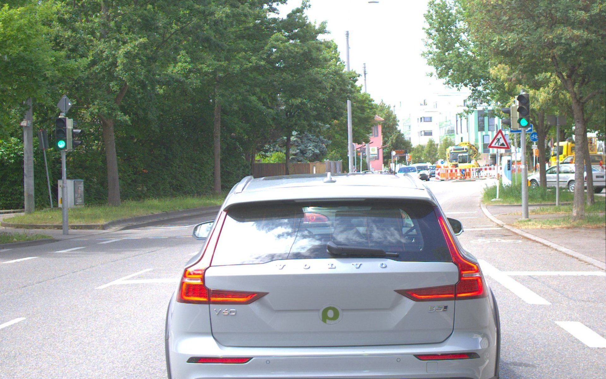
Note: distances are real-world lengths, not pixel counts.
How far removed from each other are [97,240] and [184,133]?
26090mm

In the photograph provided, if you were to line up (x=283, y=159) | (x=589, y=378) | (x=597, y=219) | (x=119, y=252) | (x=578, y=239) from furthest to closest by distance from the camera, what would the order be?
(x=283, y=159)
(x=597, y=219)
(x=119, y=252)
(x=578, y=239)
(x=589, y=378)

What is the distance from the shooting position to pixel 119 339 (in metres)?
10.2

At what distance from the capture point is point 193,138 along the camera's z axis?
180 ft

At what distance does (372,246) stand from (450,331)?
1.85 m

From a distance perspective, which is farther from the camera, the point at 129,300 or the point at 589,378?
the point at 129,300

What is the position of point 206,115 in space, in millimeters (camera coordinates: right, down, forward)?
(-4809, -3557, 54926)

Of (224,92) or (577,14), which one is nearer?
(577,14)

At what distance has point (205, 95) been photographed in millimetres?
51799

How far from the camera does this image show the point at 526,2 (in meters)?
23.2

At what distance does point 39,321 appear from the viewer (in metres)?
11.9

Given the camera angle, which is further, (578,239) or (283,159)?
(283,159)

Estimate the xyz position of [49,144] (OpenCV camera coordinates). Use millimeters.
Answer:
(-10215, -1670, 43827)

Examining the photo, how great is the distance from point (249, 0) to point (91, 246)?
16.9m

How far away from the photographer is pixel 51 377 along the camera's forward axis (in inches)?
326

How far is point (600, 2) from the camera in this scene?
74.0ft

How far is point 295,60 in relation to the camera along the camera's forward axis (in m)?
47.3

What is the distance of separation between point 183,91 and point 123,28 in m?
14.0

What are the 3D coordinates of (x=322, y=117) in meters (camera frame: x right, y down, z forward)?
(1.17, -3.67, 59.11)

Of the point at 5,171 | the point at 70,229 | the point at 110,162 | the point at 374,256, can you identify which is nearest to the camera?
the point at 374,256

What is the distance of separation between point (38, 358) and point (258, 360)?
450cm

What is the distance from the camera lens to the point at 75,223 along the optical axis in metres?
30.3

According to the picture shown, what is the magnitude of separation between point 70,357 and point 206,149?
1903 inches
